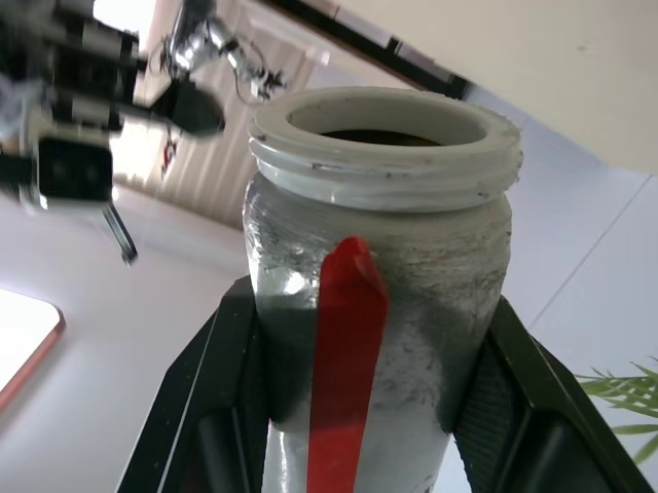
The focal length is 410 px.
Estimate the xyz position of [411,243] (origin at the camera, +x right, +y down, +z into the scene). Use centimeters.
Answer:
(1.2, 0.0, 5.7)

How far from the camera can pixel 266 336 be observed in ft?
0.235

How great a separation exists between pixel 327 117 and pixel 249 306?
3.7 centimetres

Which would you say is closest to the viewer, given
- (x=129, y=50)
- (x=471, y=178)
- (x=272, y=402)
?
(x=471, y=178)

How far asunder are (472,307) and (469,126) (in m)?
0.031

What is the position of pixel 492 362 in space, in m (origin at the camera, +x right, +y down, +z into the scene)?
(0.028, 0.019, 0.068)

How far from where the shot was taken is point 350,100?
7.4 centimetres

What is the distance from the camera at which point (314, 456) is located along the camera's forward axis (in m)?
0.075

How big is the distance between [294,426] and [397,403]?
0.022 meters

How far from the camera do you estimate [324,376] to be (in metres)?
0.064

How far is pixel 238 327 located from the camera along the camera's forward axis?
0.070 m

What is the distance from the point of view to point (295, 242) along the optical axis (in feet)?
0.200

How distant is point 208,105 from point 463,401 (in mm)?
239

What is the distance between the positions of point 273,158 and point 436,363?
0.041m

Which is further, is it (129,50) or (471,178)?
(129,50)

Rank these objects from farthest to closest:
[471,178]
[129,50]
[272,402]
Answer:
[129,50] → [272,402] → [471,178]

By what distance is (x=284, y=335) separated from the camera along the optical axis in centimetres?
6.8

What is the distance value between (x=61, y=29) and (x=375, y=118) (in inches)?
8.22

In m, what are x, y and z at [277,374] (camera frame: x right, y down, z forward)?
(-0.009, 0.023, 0.074)

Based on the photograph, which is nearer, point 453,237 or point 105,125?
point 453,237

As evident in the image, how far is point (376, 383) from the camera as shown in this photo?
2.56 inches

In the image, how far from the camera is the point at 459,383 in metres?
0.071

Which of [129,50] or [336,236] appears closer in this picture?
[336,236]
